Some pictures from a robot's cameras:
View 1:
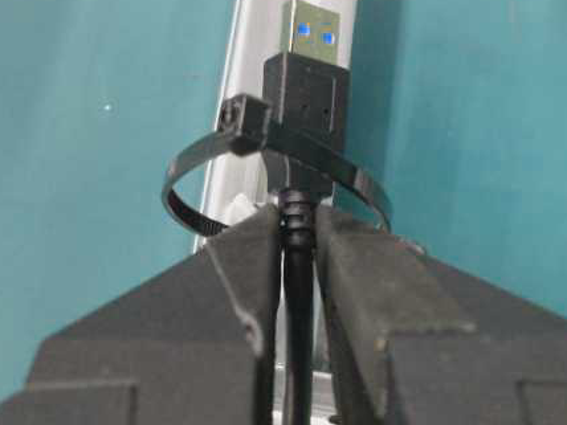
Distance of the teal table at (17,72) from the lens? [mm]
229 mm
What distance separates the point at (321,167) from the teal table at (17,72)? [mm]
109 mm
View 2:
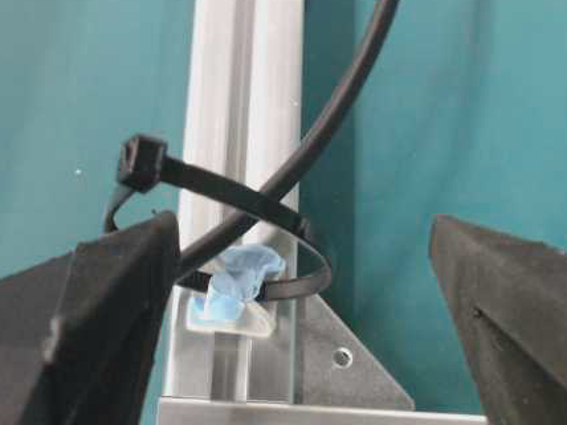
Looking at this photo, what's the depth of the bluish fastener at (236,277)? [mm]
194 mm
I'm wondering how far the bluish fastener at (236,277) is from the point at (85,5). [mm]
112 mm
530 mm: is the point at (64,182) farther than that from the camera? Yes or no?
No
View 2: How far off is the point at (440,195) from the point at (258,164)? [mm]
63 mm
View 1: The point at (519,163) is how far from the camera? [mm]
252 mm
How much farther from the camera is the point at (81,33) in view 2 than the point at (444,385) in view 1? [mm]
179 mm
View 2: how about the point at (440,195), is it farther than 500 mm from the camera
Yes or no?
No
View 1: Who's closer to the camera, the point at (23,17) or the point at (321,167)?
The point at (321,167)
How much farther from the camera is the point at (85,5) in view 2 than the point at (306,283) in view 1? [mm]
105 mm
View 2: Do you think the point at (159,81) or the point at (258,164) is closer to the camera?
The point at (258,164)
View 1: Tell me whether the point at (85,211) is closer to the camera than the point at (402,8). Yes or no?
Yes
